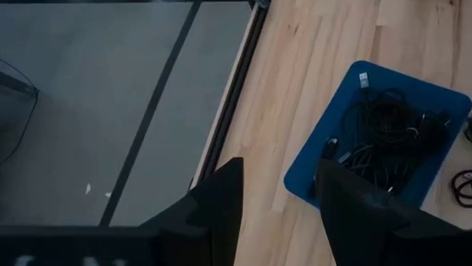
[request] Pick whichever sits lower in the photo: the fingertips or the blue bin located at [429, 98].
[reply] The fingertips are lower in the photo.
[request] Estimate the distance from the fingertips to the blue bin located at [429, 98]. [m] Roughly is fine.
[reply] 0.44 m in a straight line.
